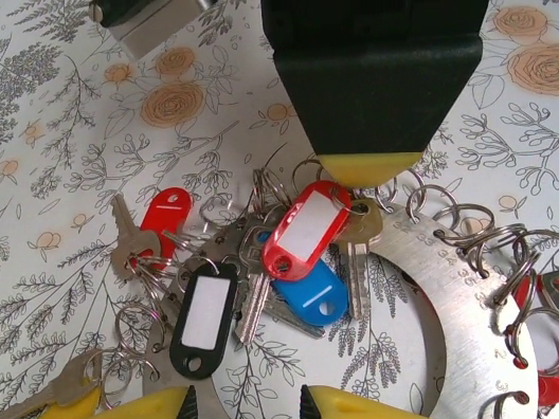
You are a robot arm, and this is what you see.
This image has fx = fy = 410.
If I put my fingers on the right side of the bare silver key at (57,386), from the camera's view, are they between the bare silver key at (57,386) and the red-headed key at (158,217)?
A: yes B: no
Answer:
A
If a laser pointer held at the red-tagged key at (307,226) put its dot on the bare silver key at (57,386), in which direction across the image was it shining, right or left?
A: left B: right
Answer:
A
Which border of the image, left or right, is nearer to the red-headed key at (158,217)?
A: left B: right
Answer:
A
